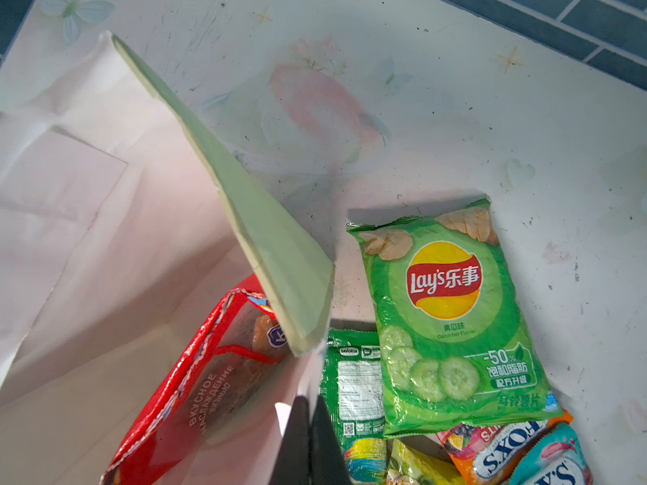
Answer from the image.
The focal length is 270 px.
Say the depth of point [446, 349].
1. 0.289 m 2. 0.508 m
1
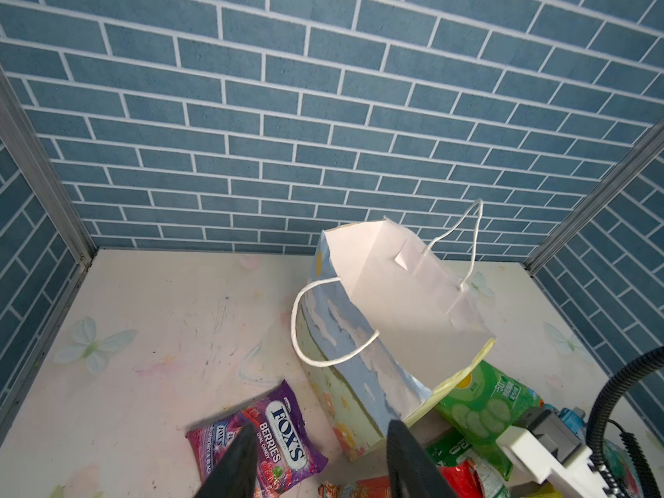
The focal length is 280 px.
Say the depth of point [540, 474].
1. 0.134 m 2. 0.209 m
2
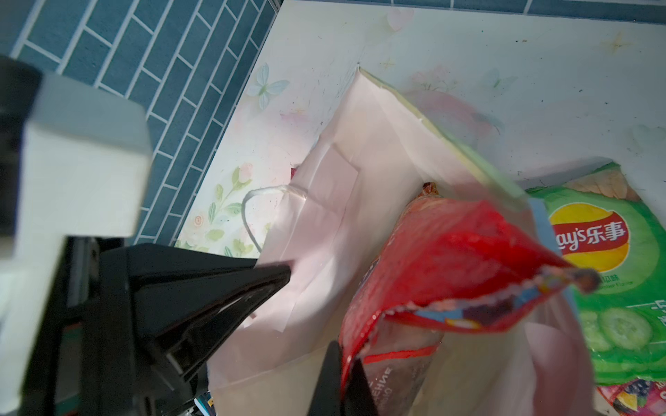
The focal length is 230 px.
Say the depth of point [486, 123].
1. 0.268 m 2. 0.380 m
2
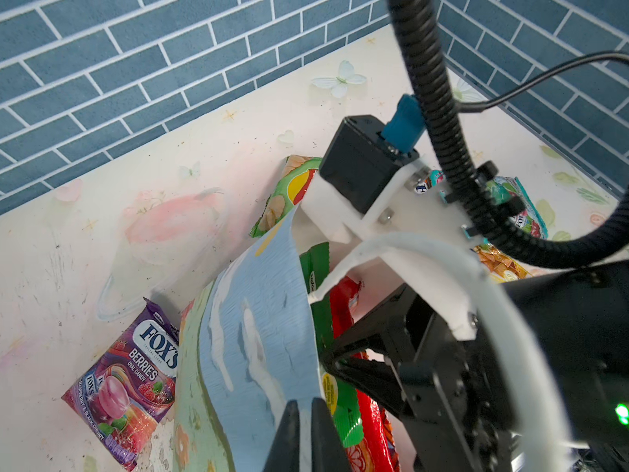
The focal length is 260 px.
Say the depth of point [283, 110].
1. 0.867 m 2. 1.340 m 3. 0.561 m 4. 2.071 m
3
